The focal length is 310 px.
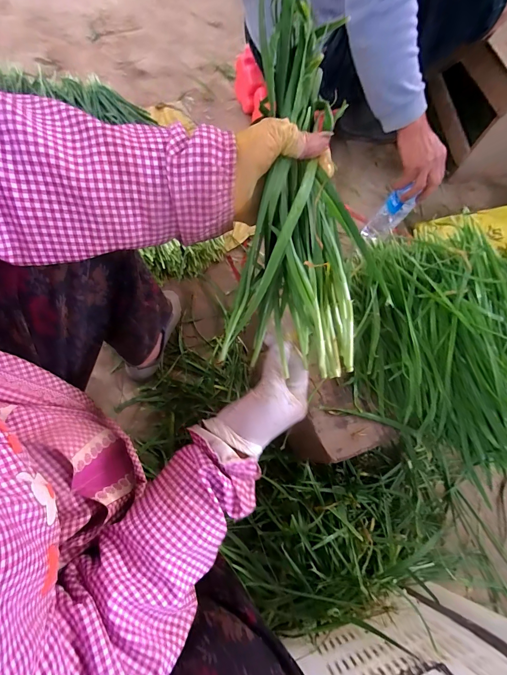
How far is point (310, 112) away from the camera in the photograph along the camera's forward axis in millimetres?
310

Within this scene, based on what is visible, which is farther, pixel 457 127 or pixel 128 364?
pixel 457 127

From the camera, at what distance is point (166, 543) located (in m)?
0.248

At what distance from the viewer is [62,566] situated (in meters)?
0.258

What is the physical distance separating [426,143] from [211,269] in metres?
0.503

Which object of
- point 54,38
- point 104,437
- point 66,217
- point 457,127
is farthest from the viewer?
point 54,38

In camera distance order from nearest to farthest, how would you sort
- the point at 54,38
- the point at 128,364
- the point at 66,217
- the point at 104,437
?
the point at 66,217 → the point at 104,437 → the point at 128,364 → the point at 54,38

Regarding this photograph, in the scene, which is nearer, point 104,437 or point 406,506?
point 104,437

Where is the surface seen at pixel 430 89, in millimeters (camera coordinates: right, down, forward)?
(453, -650, 947)

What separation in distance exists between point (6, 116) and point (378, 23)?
24.83 inches

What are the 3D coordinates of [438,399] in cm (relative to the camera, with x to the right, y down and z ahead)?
(27.2, 9.9, 49.7)

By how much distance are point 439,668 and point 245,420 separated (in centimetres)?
40.2

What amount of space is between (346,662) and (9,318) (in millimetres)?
618

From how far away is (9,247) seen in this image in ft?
0.790

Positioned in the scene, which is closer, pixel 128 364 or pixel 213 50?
pixel 128 364

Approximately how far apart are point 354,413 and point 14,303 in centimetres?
48.7

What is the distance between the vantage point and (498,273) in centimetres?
56.0

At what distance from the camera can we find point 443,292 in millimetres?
509

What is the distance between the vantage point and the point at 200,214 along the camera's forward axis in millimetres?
278

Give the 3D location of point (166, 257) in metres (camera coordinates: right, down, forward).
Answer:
(-0.204, -0.173, 0.692)

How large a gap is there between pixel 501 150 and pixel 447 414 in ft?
2.870

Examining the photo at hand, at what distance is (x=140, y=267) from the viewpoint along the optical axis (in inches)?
18.58

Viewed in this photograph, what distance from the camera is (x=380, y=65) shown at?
621 millimetres
